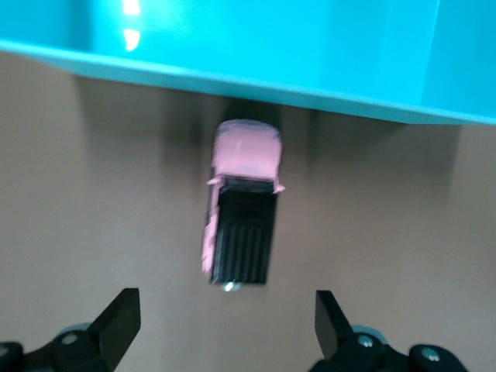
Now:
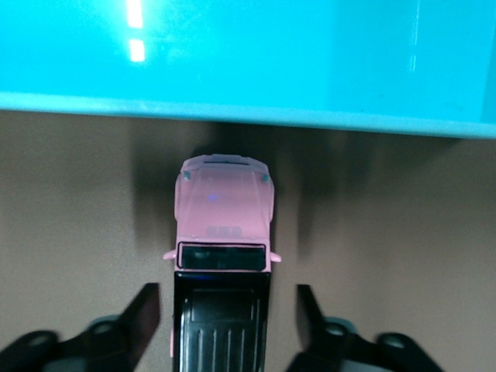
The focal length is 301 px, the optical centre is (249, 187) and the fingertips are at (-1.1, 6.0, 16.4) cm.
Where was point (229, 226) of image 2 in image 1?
[252, 166]
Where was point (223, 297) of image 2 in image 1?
[248, 206]
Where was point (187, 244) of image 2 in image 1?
[225, 175]
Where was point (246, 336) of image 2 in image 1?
[262, 230]
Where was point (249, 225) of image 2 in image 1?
[264, 167]
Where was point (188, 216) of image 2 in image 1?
[227, 157]
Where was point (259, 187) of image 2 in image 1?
[272, 142]
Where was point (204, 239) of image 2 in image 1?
[236, 173]
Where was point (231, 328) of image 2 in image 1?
[253, 224]
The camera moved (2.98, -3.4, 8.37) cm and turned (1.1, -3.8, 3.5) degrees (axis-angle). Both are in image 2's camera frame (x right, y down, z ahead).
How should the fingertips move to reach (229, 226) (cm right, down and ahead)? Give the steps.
In image 1: (252, 166)
Lens distortion: small
With the camera's turn undone = (252, 166) rotated by (-1.1, 3.8, -3.5) degrees = (271, 171)
Shift in y = 171 - 226 = -55 px
Pixels from centre = 171 - 187 = -16 px
Depth = (focal length · move down - pixels from centre · move ahead) / shift = (301 · (-3.4) - (-16) · 8.37) / (-55) = (-1023.4 - (-133.92)) / (-55) = -889.48 / (-55) = 16.2 cm
Right of the camera = (x - centre x) · depth / focal length = (229 - 249) · 16.2 / 301 = -1.1 cm
Down from the camera = (y - centre y) · depth / focal length = (226 - 187) · 16.2 / 301 = 2.1 cm
From the fingertips = (right, down, depth) - fingertips = (-1.1, 2.1, 16.2) - (-1.1, 6.0, 16.4) = (0.0, -3.9, -0.2) cm
Would the fingertips close on that exact spot? no
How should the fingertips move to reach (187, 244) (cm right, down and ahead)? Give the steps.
In image 1: (225, 175)
Lens distortion: small
With the camera's turn undone = (225, 175) rotated by (-1.1, 3.8, -3.5) degrees = (245, 182)
Shift in y = 182 - 244 = -62 px
Pixels from centre = 182 - 187 = -5 px
Depth = (focal length · move down - pixels from centre · move ahead) / shift = (301 · (-3.4) - (-5) · 8.37) / (-62) = (-1023.4 - (-41.85)) / (-62) = -981.55 / (-62) = 15.8 cm
Right of the camera = (x - centre x) · depth / focal length = (187 - 249) · 15.8 / 301 = -3.3 cm
Down from the camera = (y - centre y) · depth / focal length = (244 - 187) · 15.8 / 301 = 3.0 cm
From the fingertips = (right, down, depth) - fingertips = (-3.3, 3.0, 15.8) - (-1.1, 6.0, 16.4) = (-2.2, -3.0, -0.6) cm
Would the fingertips close on that exact spot? no
